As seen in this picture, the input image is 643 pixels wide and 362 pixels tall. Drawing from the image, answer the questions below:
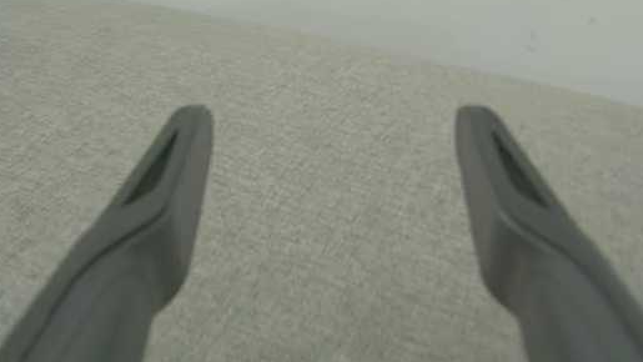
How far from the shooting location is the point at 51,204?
19.6 cm

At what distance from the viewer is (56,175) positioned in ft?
0.683

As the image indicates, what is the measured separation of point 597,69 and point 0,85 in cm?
39.5

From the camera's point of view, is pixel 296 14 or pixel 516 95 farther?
pixel 296 14

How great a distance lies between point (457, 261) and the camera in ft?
0.586

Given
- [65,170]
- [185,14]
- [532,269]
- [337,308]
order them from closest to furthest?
1. [532,269]
2. [337,308]
3. [65,170]
4. [185,14]

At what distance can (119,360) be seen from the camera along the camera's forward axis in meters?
0.076

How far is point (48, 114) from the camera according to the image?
0.794 feet

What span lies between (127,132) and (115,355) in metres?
0.168

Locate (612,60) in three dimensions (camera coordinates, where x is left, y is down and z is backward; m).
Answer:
(-0.215, -0.089, -0.438)

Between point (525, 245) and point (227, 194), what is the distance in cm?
13.4

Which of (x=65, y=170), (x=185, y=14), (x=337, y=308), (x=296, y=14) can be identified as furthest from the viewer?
(x=296, y=14)

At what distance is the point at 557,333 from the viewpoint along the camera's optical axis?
7.2 cm

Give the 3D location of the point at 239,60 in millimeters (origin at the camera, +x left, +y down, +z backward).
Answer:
(40, -59, -292)

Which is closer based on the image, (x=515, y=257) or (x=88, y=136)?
(x=515, y=257)

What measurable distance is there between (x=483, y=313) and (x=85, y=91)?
18.7cm

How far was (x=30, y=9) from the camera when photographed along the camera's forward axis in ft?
1.126

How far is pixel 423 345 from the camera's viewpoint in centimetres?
15.5

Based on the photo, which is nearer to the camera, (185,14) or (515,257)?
(515,257)

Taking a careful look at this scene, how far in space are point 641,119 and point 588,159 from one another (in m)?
0.054

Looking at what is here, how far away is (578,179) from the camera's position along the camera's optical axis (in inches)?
8.48

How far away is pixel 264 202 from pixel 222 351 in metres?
0.057

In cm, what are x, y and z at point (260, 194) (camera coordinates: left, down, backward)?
(2.0, 0.4, -20.2)
